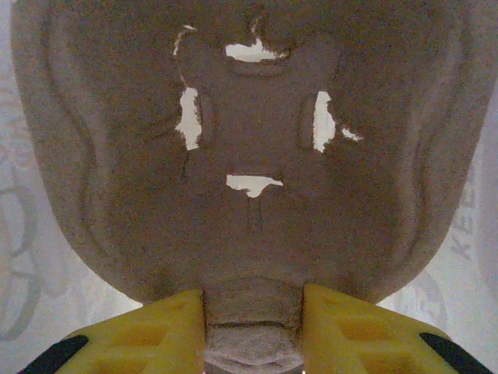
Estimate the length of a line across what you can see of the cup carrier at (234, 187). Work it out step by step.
Real size ≈ 10.3 cm
Endpoints: (45, 187), (463, 187)
Size in the image = 463 − 45 = 418 px
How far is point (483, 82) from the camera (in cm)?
6.6
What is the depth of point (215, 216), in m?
0.10
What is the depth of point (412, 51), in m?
0.07
